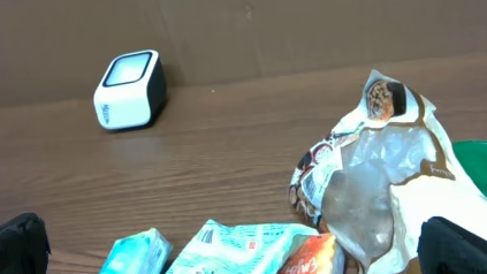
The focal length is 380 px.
Prompt: how far left right up down to get on the black barcode at <205, 237>
Response: To center the black barcode at <205, 237> on the tool axis, the gripper moves 3.2 centimeters left and 16.6 centimeters down.

Prompt: Does the small teal packet at <138, 255> lie on the left-hand or right-hand side of the gripper?
Response: In this image, the small teal packet at <138, 255> sits on the gripper's left.

Prompt: How far should the end effector advance along its axis to be level with the small teal packet at <138, 255>?
Response: Along the gripper's pointing direction, the small teal packet at <138, 255> lies ahead of the fingertips by 14.5 centimeters.

